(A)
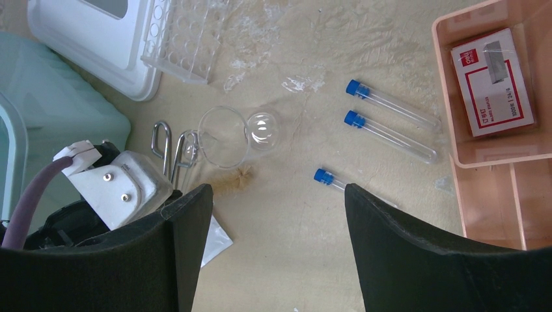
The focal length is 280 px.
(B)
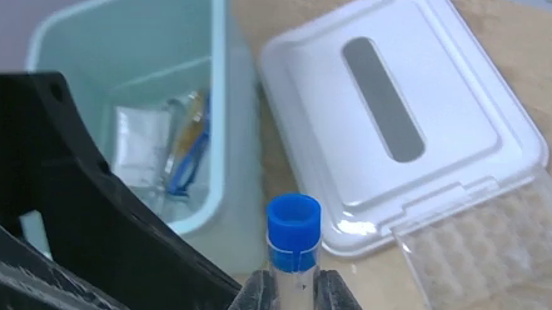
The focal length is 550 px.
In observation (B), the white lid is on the right.
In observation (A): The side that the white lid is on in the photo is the left.
